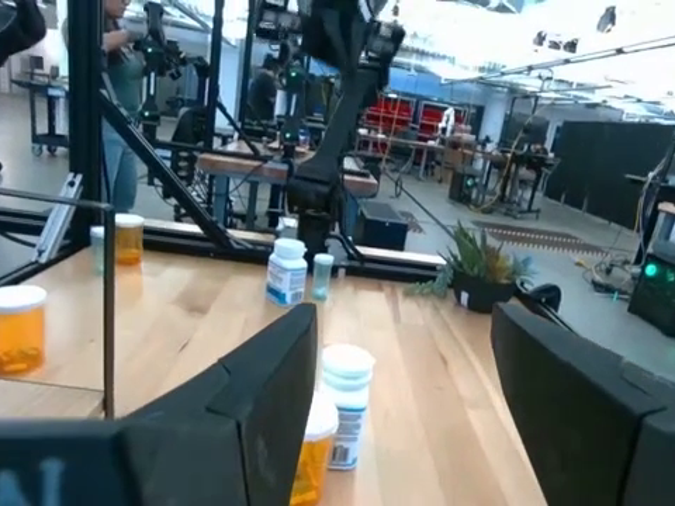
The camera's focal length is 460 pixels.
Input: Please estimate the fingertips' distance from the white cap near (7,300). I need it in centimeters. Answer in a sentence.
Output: From the fingertips, the distance to the white cap near (7,300) comes to 41 centimeters.
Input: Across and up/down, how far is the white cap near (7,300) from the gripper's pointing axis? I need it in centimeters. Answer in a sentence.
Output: The sideways and vertical offset from the gripper's axis to the white cap near (7,300) is 31 centimeters to the left and 11 centimeters down.
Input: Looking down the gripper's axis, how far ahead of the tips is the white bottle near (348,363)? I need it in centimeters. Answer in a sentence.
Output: For the fingertips to be even with the white bottle near (348,363), the arm must advance 19 centimeters.
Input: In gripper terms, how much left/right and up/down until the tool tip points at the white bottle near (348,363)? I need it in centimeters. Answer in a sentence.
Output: To line the gripper up with the white bottle near (348,363), it should move 3 centimeters to the left and 14 centimeters down.
